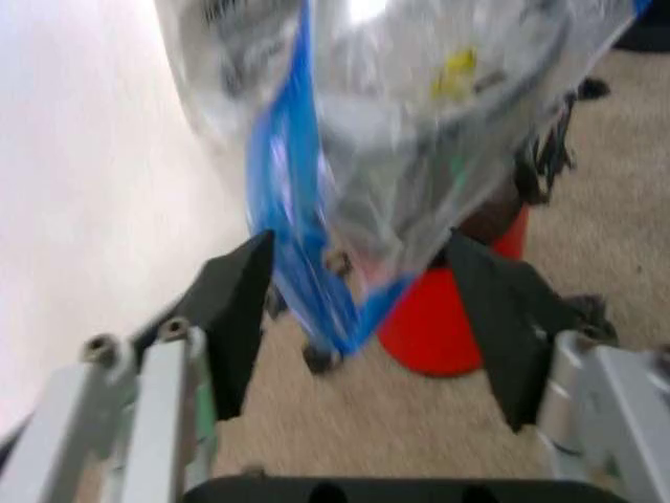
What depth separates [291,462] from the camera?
397 mm

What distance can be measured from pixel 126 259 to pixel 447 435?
455mm

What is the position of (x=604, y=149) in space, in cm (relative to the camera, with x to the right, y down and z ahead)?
(43.4, -12.6, 54.2)

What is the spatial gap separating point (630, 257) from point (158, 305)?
653mm

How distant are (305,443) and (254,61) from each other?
0.380 metres

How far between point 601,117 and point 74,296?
2.799 ft

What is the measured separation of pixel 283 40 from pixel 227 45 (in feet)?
0.246

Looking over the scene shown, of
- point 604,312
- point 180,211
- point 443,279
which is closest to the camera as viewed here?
point 443,279

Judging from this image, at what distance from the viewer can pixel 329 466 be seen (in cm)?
38.3

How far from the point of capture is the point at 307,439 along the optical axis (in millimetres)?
409

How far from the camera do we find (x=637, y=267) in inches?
16.27

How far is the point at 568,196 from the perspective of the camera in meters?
0.508

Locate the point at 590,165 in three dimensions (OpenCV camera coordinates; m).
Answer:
(0.404, -0.105, 0.531)

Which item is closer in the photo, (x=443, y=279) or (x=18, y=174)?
(x=443, y=279)

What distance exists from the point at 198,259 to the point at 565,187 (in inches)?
22.64

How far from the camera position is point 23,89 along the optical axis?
37.4cm

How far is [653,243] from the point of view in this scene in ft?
1.394

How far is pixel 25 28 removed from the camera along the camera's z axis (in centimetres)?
36.1

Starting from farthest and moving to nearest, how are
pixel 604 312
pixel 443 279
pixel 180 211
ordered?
1. pixel 180 211
2. pixel 604 312
3. pixel 443 279

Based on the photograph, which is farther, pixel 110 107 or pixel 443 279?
pixel 110 107

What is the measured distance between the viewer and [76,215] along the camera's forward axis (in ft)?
1.428

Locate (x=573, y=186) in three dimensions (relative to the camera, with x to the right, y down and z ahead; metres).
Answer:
(0.367, -0.079, 0.518)
